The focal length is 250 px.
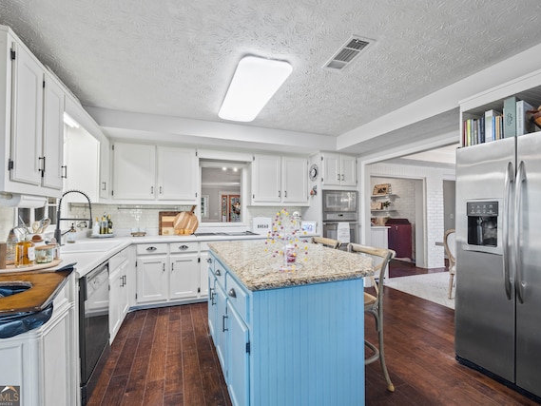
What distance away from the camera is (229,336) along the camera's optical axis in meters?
1.63

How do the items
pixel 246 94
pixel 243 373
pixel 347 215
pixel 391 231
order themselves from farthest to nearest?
pixel 391 231, pixel 347 215, pixel 246 94, pixel 243 373

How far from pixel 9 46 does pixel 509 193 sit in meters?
3.14

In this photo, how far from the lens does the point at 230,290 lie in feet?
5.20

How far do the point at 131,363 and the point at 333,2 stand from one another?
2.95 m

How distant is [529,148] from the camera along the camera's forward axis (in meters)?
1.76

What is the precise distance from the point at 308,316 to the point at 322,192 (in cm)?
300

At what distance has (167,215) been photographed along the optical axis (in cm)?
379

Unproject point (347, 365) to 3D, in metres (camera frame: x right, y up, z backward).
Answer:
(0.43, -0.90, -1.43)

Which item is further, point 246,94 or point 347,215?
point 347,215

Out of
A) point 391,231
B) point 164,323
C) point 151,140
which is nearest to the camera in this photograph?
point 164,323

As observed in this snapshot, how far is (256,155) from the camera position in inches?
162

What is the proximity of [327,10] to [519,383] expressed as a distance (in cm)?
276

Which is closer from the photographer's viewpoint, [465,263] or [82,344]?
[82,344]

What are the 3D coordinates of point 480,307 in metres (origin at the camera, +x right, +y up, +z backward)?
(1.63, -0.81, -2.02)

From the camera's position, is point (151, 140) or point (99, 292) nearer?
point (99, 292)

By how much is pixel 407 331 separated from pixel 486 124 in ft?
6.81

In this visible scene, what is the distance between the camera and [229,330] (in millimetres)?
1628

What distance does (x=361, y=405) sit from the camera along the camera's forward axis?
1.46 meters

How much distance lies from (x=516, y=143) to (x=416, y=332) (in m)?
1.96

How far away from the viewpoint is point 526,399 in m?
1.75

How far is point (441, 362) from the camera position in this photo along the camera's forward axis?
2.16 metres

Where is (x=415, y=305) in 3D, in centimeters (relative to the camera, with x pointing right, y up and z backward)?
(189, -135, -340)
